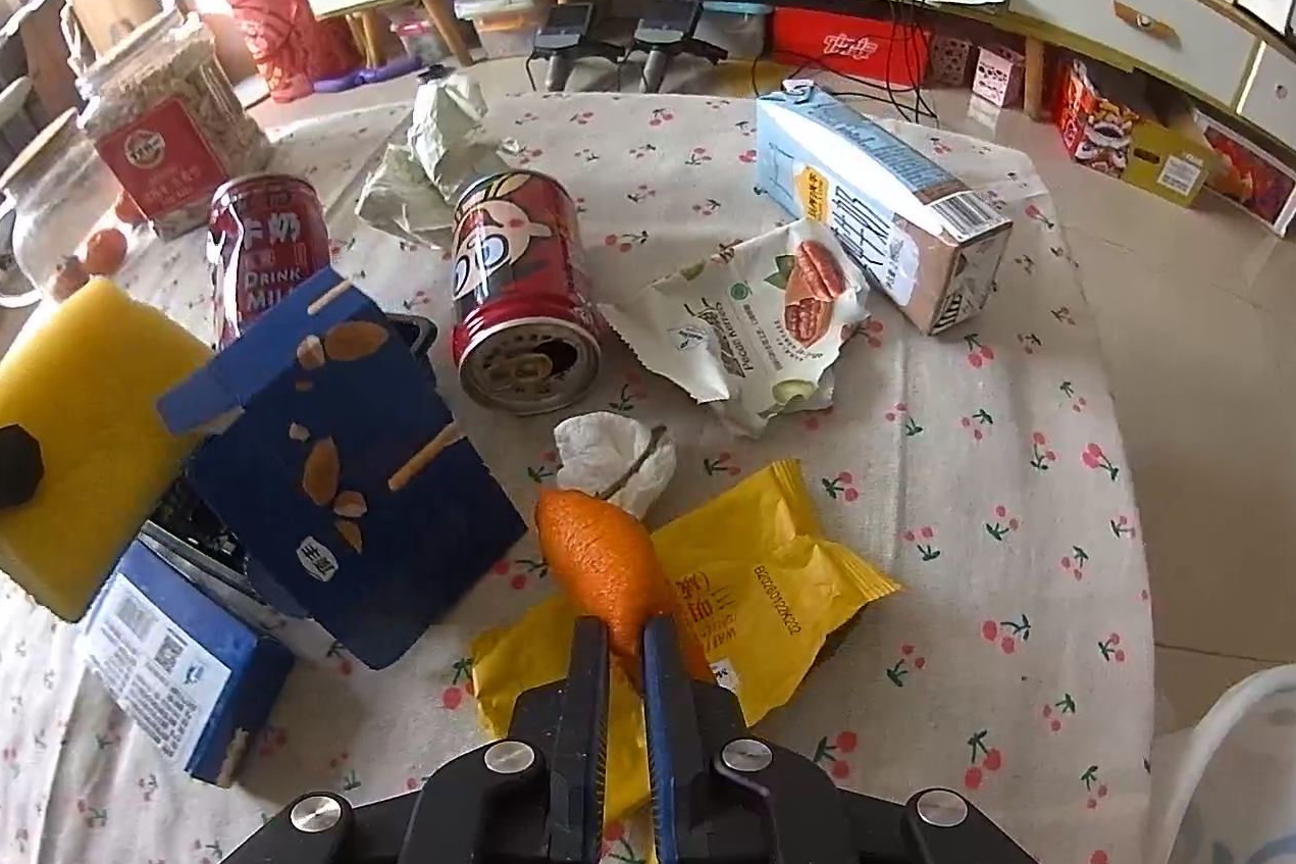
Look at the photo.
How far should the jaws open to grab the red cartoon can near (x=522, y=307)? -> roughly 4.6 cm
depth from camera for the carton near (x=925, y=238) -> Approximately 18.9 cm.
